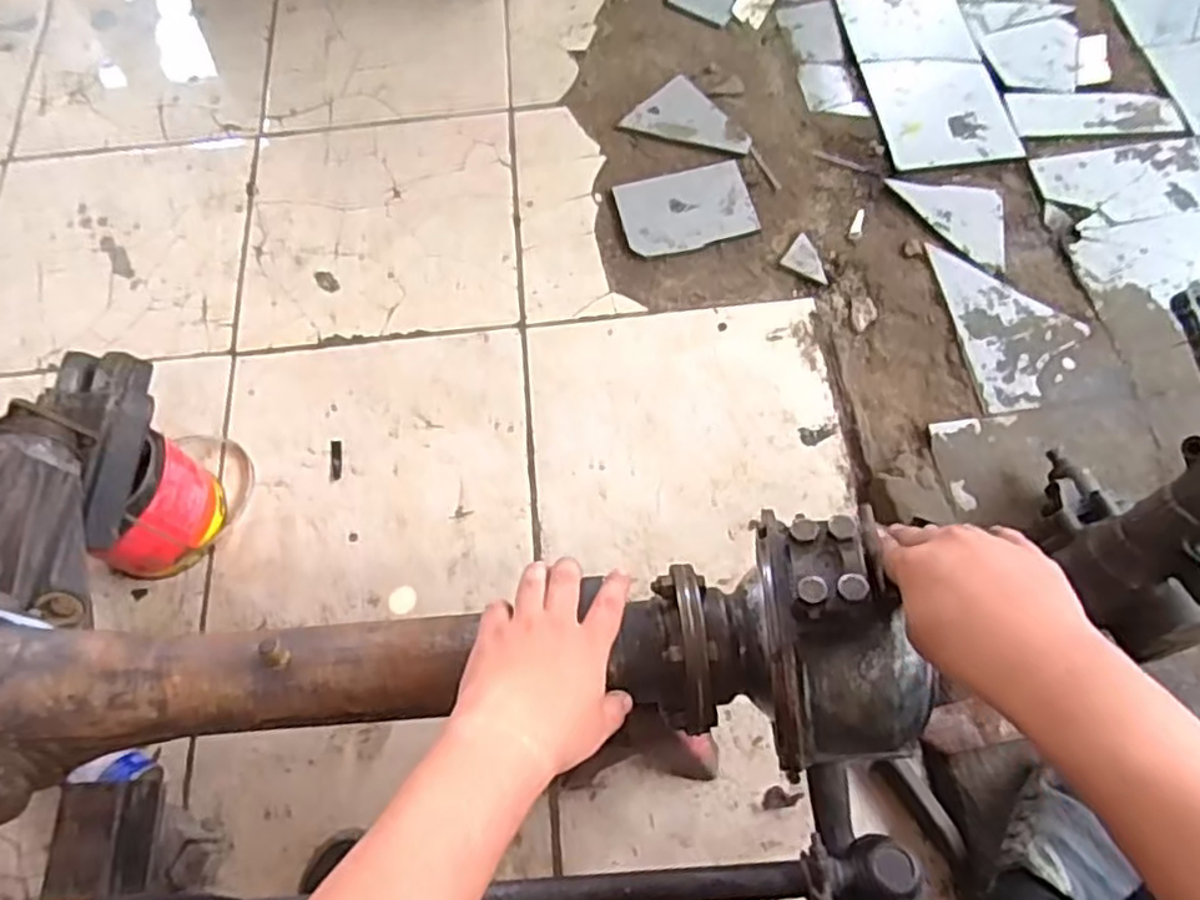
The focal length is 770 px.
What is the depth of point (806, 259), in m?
1.067
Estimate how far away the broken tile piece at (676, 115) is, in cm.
116.1
